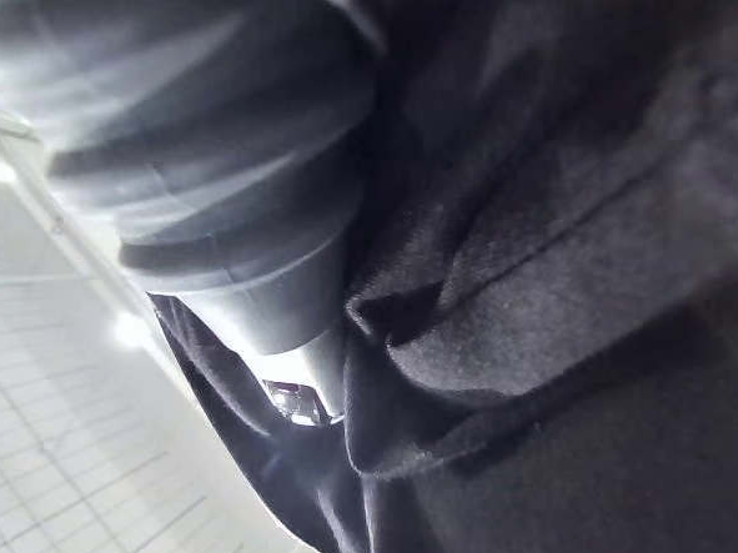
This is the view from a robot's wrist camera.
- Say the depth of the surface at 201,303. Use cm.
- Around 6.2 cm
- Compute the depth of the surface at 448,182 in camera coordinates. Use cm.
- Around 6.4 cm
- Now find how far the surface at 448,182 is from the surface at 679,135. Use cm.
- Around 3.0 cm
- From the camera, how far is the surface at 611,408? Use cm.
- Around 5.8 cm
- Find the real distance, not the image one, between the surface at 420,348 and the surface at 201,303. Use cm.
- Around 3.8 cm
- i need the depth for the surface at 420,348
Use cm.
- Around 6.6 cm
